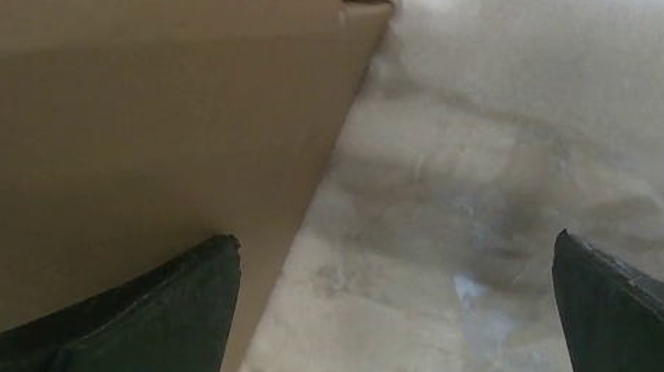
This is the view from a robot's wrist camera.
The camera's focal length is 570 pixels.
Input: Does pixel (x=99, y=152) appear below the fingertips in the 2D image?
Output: No.
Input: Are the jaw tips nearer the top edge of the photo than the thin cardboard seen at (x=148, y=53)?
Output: No.
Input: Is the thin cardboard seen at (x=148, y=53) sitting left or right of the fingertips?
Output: For the thin cardboard seen at (x=148, y=53), it's left.
